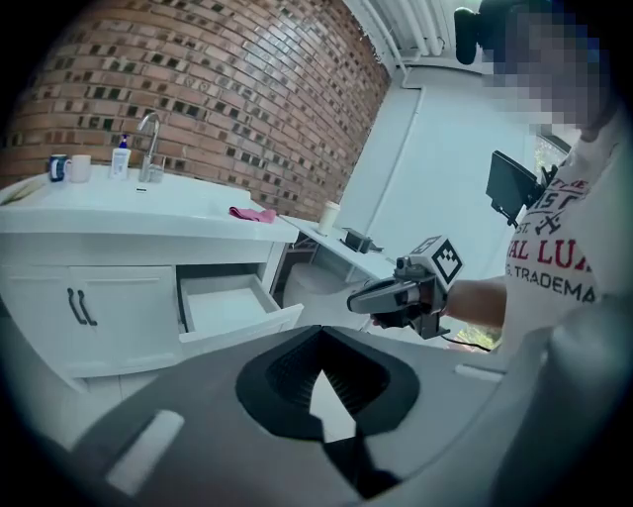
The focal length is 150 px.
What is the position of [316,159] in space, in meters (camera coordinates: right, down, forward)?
(-0.021, -0.738, 1.096)

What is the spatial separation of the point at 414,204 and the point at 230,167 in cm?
139.4

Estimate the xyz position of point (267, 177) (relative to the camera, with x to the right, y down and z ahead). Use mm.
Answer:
(-337, -484, 897)

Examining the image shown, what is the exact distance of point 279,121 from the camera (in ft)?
2.430

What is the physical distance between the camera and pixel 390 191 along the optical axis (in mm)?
1254

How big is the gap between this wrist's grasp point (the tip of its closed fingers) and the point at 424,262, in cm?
17.3

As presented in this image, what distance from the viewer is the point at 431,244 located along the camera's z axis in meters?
0.196

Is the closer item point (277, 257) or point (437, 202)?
point (277, 257)

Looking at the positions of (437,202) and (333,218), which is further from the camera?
(437,202)

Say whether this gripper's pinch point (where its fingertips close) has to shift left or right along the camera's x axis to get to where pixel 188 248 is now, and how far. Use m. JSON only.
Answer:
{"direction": "left", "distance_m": 0.349}

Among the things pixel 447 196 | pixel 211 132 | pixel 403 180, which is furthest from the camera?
pixel 403 180

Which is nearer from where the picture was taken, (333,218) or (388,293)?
(388,293)

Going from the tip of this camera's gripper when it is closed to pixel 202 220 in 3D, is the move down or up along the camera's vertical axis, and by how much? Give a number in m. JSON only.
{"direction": "up", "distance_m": 0.126}

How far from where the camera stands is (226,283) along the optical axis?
0.458 m

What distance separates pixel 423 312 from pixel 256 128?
1073 millimetres

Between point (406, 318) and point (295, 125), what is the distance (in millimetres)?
1176

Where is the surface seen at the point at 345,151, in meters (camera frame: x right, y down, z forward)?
(0.261, -0.969, 1.273)

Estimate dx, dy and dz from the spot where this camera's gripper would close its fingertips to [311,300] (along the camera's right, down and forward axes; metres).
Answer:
(-0.057, 0.267, 0.826)

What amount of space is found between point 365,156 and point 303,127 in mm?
820

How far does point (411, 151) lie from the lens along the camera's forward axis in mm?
1120

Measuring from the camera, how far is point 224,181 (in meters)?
0.717

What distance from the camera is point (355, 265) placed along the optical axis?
0.637 meters

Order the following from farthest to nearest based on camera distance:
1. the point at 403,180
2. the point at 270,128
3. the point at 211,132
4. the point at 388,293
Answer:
the point at 403,180 > the point at 270,128 > the point at 211,132 > the point at 388,293

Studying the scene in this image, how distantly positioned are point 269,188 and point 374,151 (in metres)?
1.178

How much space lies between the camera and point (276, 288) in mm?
1282

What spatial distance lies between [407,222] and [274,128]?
1.237 meters

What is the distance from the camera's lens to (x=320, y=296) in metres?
0.897
